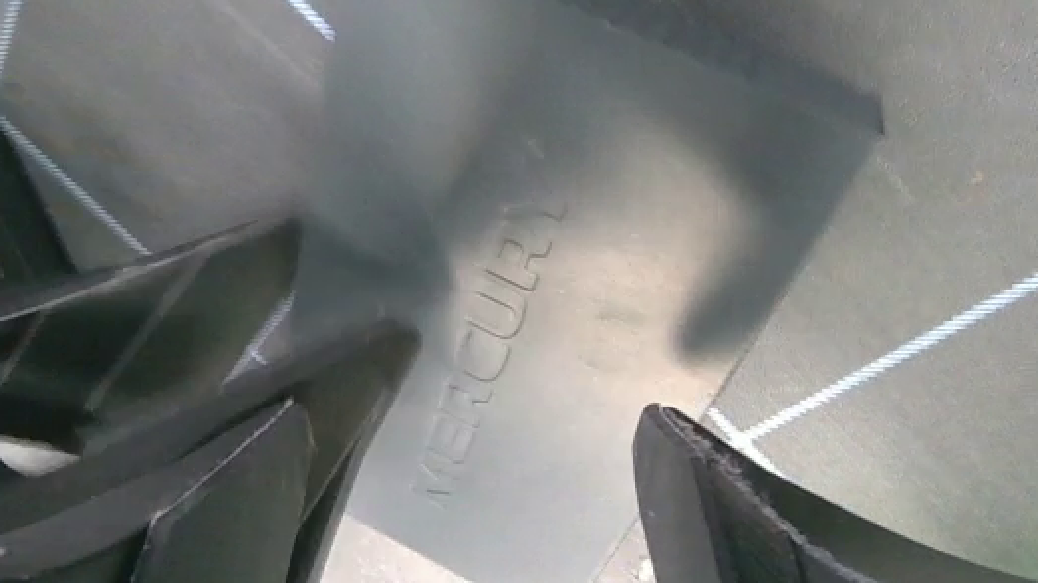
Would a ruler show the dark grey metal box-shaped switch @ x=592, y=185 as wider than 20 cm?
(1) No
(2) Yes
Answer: 1
